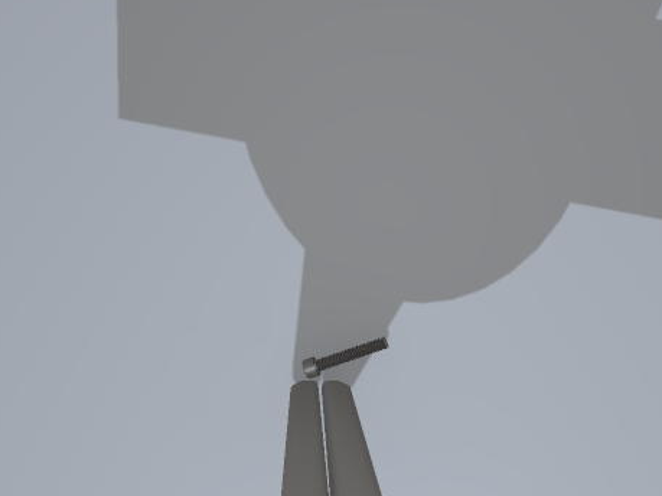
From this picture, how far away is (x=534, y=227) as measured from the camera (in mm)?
132

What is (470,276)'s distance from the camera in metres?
0.134

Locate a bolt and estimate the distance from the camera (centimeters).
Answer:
(342, 356), 13.5 centimeters

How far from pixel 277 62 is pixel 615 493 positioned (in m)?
0.122

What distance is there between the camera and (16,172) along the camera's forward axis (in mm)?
142

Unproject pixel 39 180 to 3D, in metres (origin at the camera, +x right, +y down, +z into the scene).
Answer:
(-0.072, -0.017, 0.141)

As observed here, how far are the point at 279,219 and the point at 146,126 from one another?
1.52 inches

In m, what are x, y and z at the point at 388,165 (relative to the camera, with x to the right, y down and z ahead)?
(0.012, -0.018, 0.133)

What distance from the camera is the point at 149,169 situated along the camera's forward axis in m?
0.138

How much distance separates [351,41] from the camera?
13.1 cm

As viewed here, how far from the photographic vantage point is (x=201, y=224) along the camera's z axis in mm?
139

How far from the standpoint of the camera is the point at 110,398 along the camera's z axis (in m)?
0.145

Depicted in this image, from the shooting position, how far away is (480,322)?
0.442 ft

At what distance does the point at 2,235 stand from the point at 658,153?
0.151m

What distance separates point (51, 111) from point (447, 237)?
0.323 feet
